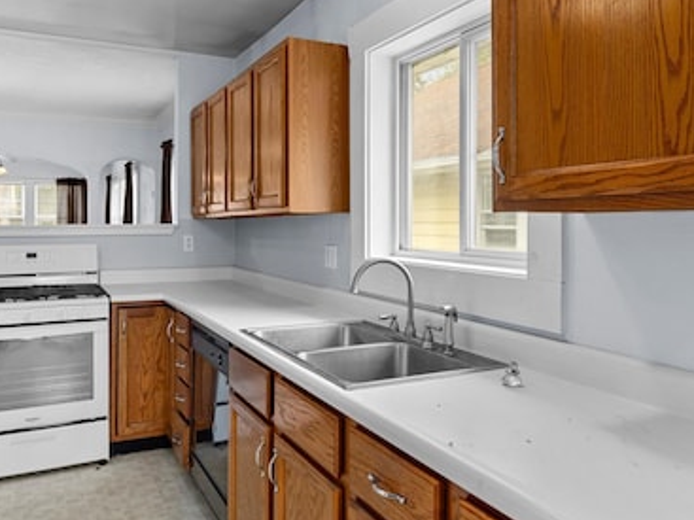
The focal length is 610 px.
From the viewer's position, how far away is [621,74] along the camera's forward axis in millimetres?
1018

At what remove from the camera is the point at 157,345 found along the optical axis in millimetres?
3284

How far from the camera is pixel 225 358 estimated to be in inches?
88.2

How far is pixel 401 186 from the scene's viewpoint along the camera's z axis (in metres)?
2.42

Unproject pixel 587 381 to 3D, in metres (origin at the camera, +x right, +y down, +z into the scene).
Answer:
(0.57, 0.28, 1.48)

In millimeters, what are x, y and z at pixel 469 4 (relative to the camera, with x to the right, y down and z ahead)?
(368, -771, 1815)

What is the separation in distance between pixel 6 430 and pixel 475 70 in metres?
2.68

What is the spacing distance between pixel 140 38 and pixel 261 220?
1.30 m

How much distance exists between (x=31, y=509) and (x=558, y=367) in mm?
2356

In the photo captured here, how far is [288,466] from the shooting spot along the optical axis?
1.71 meters

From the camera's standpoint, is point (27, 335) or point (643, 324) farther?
point (27, 335)

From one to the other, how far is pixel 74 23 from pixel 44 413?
2.06 m

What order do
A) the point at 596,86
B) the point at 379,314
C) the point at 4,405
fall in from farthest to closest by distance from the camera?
the point at 4,405
the point at 379,314
the point at 596,86

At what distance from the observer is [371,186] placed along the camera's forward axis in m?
2.39

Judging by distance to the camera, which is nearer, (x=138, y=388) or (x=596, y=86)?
(x=596, y=86)

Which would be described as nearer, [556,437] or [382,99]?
[556,437]

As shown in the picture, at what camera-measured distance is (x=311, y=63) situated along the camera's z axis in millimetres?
2414

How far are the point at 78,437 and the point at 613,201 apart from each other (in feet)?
9.43

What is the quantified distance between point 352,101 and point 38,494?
2283 mm

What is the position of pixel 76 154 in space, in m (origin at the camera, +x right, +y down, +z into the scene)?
(-2.90, -1.14, 6.36)

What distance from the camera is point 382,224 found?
2.44 m

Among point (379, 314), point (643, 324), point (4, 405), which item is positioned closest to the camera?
point (643, 324)

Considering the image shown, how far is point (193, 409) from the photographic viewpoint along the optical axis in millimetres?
2787
